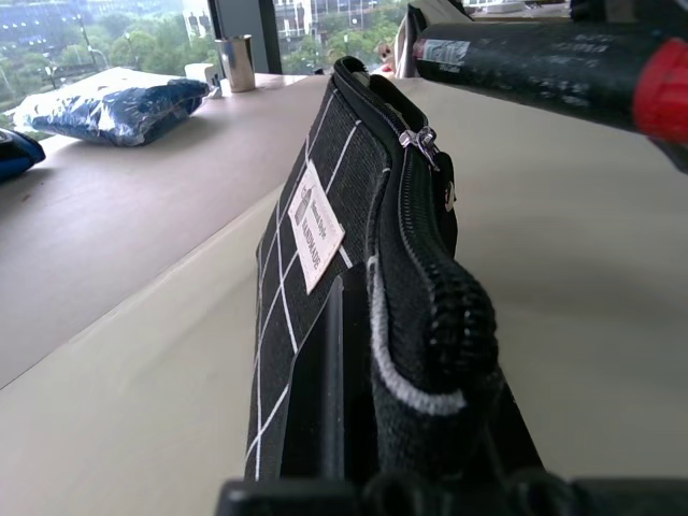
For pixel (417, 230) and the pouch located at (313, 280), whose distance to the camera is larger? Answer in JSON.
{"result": "pouch located at (313, 280)"}
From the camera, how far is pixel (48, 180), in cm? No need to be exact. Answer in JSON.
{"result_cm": 37}
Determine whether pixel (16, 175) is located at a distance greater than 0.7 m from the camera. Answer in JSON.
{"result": false}
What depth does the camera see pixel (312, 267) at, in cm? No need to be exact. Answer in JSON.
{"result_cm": 13}
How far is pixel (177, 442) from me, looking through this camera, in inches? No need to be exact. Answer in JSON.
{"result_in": 6}
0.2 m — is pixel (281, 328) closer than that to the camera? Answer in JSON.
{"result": true}
